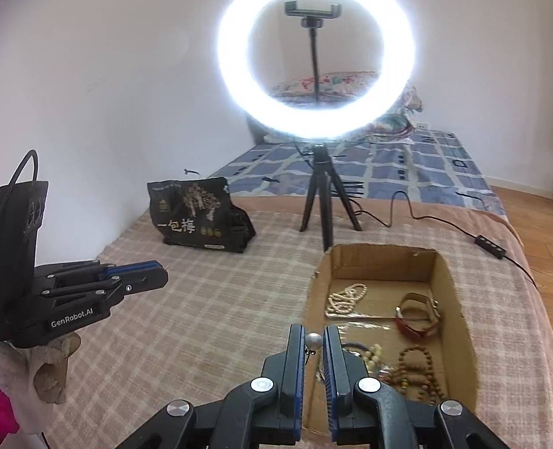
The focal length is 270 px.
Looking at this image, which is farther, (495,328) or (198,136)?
(198,136)

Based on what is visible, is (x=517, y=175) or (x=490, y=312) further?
(x=517, y=175)

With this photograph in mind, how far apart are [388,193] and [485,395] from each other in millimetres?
561

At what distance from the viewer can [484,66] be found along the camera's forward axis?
999 millimetres

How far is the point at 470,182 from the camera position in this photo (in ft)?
2.301

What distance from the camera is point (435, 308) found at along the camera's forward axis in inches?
11.16

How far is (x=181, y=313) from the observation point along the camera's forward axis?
1.323ft

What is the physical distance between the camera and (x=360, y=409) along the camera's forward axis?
0.063m

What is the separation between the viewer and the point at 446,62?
111.2 cm

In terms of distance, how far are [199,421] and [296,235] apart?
486 mm

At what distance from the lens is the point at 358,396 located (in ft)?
0.215

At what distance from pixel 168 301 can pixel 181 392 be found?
0.604ft

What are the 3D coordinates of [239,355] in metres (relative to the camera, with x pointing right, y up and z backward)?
(-0.052, -0.167, -0.319)

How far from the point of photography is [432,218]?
1.673 ft

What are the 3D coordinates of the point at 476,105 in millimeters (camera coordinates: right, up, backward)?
(1115, 753, -1152)

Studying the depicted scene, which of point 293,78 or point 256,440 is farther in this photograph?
point 293,78

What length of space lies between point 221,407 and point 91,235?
2.412 ft

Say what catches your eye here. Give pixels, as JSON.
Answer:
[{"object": "pale bead string", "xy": [346, 299]}]
